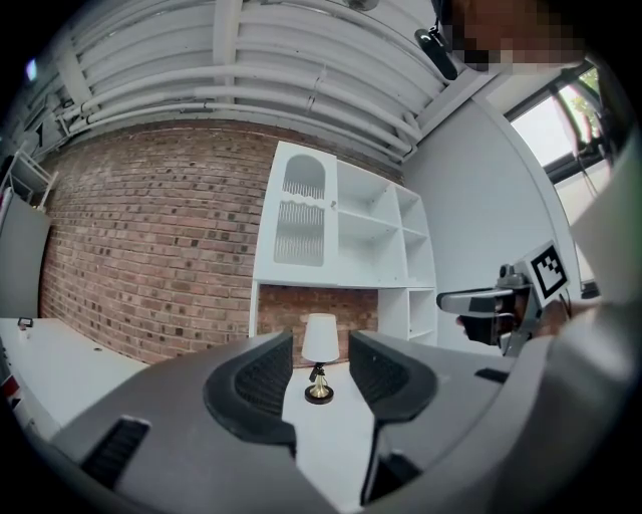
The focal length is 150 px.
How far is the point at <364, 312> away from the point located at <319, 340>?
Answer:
about 48.8 cm
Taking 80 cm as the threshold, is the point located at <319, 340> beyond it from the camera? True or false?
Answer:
false
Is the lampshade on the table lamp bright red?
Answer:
No, the lampshade is white.
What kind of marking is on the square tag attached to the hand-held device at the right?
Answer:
A black-and-white fiducial marker pattern
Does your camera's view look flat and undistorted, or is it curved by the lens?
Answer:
The view is strongly curved by a wide fisheye lens, with dark corners.
